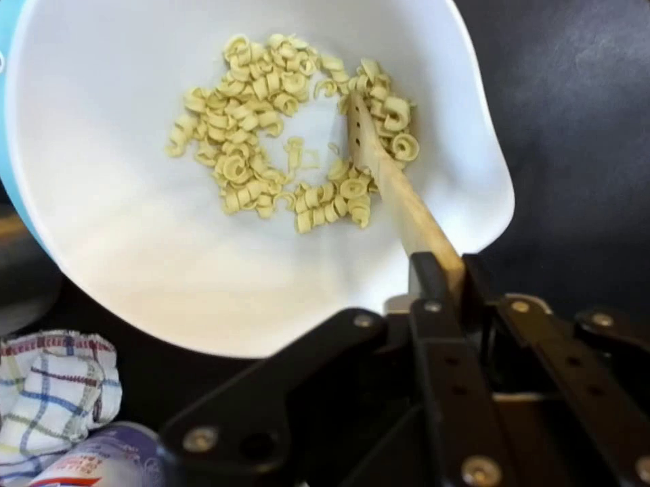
Input: Camera-to-spot at pixel (28, 124) range?
Output: Estimated at 316 mm.
Input: Camera-to-spot at pixel (578, 278) range?
Output: Estimated at 410 mm.
Input: Camera-to-spot at pixel (309, 60) range?
Output: Estimated at 395 mm.
Input: Camera-to-spot at pixel (543, 234) range?
Output: Estimated at 412 mm.
Input: Camera-to-spot at pixel (515, 183) range?
Output: Estimated at 412 mm.
Input: Camera-to-spot at pixel (34, 182) range?
Output: Estimated at 316 mm.
